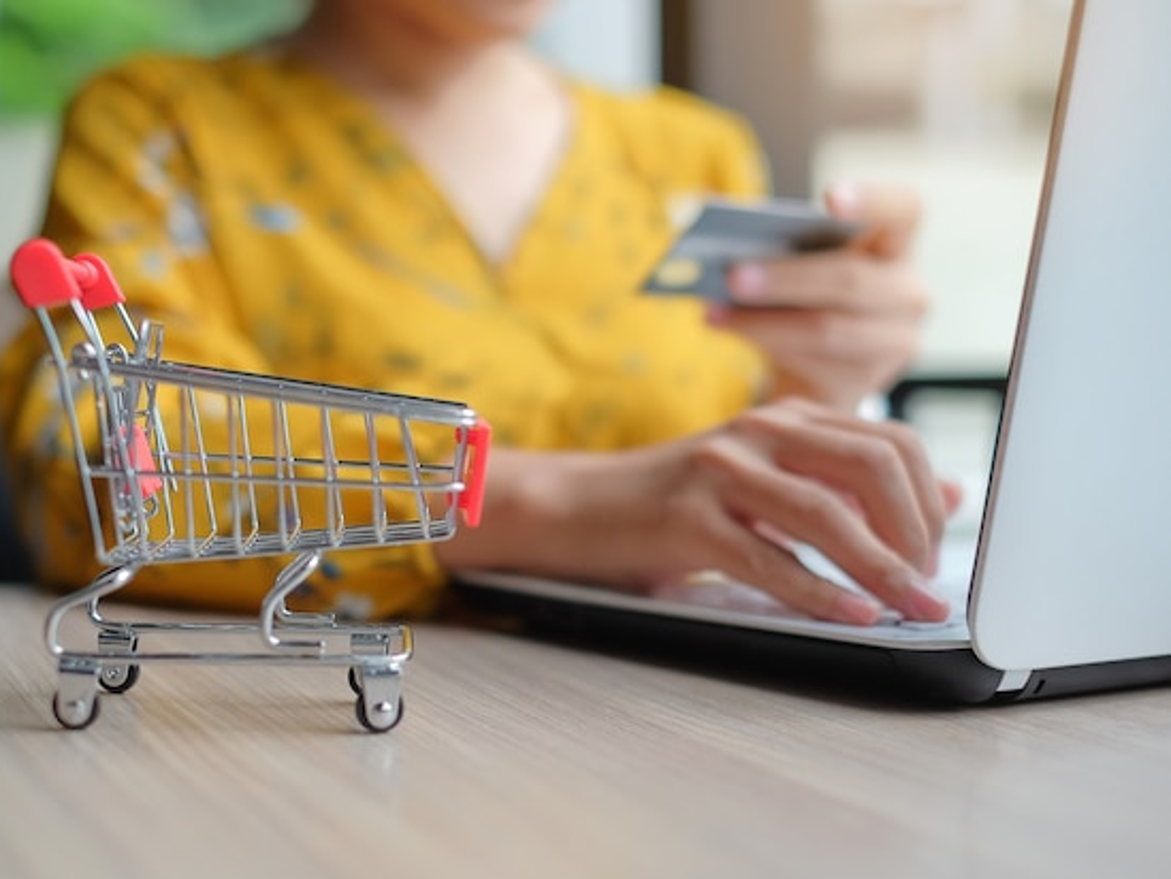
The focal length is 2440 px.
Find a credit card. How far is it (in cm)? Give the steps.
Pixel: (741, 244)
Opposite edges: (643, 282), (856, 225)
Size in the image = √((856 − 643)² + (282 − 225)²) = 220 px
True size ≈ 7.7 cm
Distance from the camera = focal length × true size / size in the image = 2440 × 7.7 / 220 = 85.4 cm
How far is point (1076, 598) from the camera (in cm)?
62.2
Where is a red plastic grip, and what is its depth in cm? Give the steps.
Pixel: (60, 278)
Opposite edges: (11, 265), (122, 295)
Size in the image = √((122 − 11)² + (295 − 265)²) = 115 px
True size ≈ 2.7 cm
Distance from the camera = focal length × true size / size in the image = 2440 × 2.7 / 115 = 57.3 cm
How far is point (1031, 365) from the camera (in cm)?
59.9
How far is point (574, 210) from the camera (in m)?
1.03
